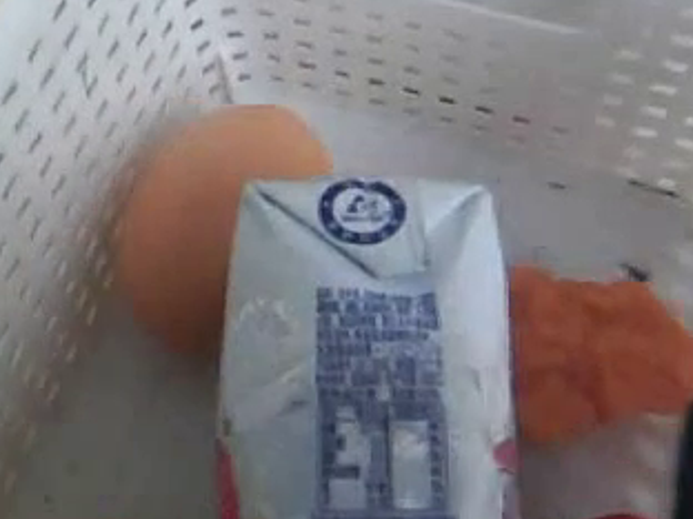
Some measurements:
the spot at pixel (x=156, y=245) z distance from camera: 220 mm
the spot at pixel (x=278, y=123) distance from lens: 226 mm
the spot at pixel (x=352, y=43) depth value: 246 mm
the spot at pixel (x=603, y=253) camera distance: 248 mm
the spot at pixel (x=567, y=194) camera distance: 255 mm
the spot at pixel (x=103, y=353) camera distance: 241 mm
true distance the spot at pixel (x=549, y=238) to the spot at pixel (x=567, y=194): 12 mm
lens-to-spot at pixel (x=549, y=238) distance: 251 mm
